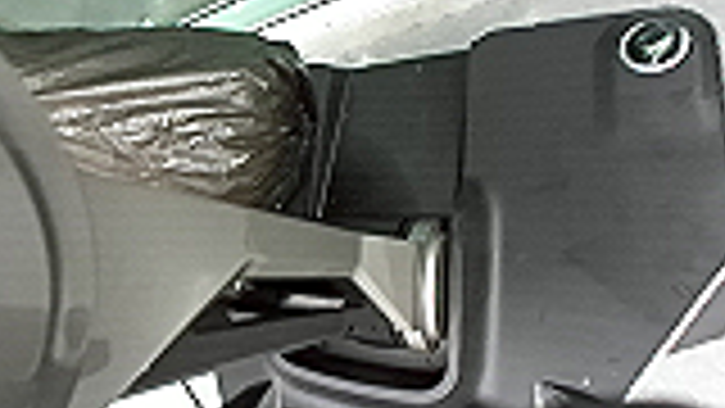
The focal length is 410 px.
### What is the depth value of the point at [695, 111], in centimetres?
35.5

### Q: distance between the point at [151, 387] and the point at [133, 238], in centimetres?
6.6

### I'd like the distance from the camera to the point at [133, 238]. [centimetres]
13.7

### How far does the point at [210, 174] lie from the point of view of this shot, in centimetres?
33.0

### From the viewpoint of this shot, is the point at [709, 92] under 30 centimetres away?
Nope.

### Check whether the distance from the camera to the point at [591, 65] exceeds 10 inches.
Yep.

